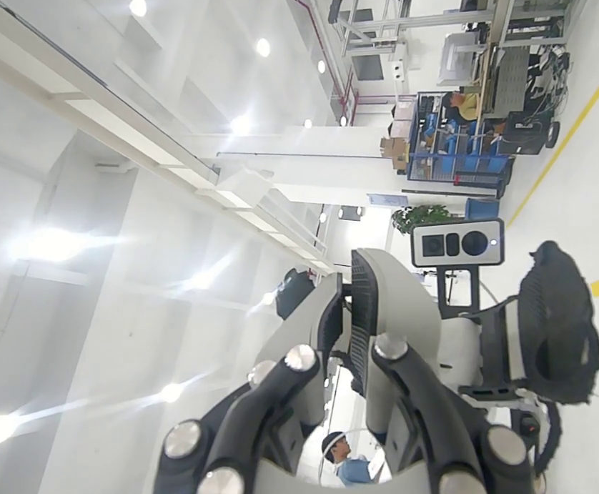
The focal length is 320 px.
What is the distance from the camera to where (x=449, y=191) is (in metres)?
5.129

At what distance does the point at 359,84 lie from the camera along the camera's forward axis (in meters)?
7.295

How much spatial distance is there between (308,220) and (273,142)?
2.180 meters

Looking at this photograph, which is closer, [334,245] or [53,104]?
[53,104]

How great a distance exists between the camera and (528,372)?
0.121 meters

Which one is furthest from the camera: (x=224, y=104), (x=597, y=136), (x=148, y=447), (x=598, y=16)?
(x=224, y=104)

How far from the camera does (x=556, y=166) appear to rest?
106.93 inches

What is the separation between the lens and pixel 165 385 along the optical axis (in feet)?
17.022

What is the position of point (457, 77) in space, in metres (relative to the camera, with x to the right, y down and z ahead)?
(1.874, -1.965, 3.620)

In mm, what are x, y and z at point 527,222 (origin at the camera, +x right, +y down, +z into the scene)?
(2622, -277, 3302)

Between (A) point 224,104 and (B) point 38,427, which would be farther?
(A) point 224,104

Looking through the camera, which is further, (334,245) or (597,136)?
(334,245)

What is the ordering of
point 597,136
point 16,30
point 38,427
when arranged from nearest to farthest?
1. point 597,136
2. point 16,30
3. point 38,427

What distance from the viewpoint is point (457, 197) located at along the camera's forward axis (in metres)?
5.193

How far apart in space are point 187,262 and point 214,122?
2.552 m

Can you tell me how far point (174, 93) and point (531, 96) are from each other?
456.9 cm

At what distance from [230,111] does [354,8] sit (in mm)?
2953

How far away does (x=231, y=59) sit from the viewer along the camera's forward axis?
590.3 cm

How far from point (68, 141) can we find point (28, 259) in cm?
155.4

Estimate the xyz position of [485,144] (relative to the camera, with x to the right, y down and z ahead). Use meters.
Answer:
(2.599, -1.406, 4.162)

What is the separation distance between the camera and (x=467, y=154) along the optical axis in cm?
448.3

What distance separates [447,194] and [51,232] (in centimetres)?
567.0

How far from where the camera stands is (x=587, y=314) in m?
0.101
